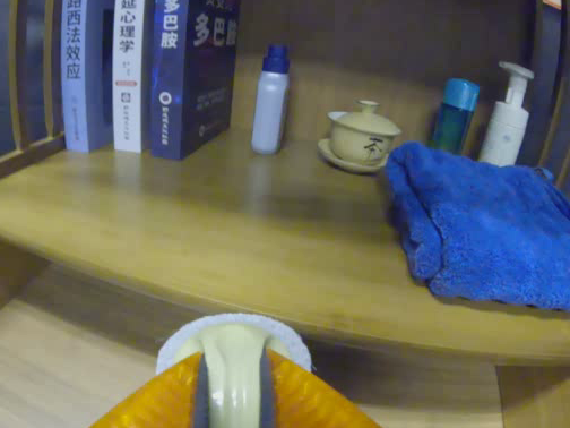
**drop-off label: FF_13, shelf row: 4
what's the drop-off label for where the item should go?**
the drop-off label is FF_13.

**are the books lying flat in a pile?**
no, they're standing upright

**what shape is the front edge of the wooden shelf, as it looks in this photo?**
a gentle curve

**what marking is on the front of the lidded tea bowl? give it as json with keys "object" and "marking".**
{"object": "lidded tea bowl", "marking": "a dark chinese character"}

**Depth of the teal bottle @ 455,116 from the viewer? Answer in cm.**
Depth: 36.9 cm.

